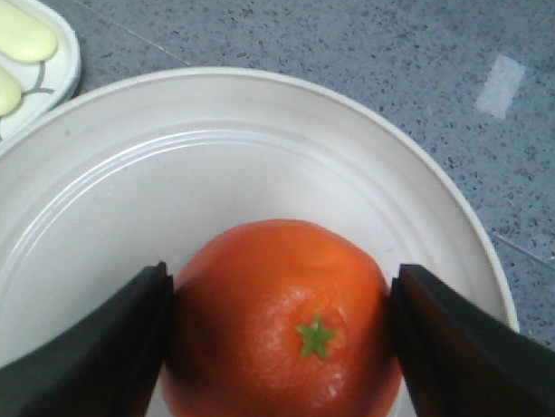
The surface at <129, 24> closer than the surface at <314, 267>? Write 1 for yes and 0 for no. 0
What's the z-distance of the surface at <311, 71> from the camera? Reply in plain English. From the lens, the surface at <311, 71> is about 8.3 inches away.
quick q: the surface at <293, 171> under 5 inches from the cam? Write 1 for yes and 0 for no. 0
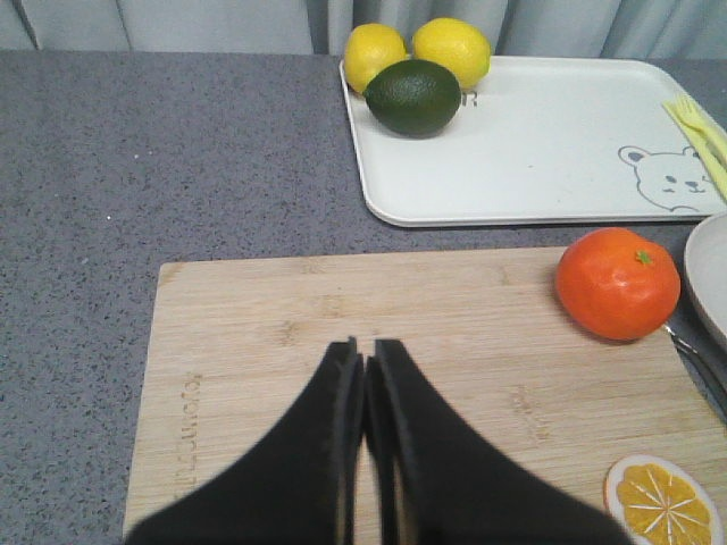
The surface at <289, 251> closer than the surface at <324, 367>? Write 1 for yes and 0 for no. 0
What's the z-distance of the surface at <14, 383> from the camera? Reply in plain English. From the lens, the surface at <14, 383> is about 12.6 inches away.
quick q: the surface at <344, 344> under 10 inches from the cam? Write 1 for yes and 0 for no. 1
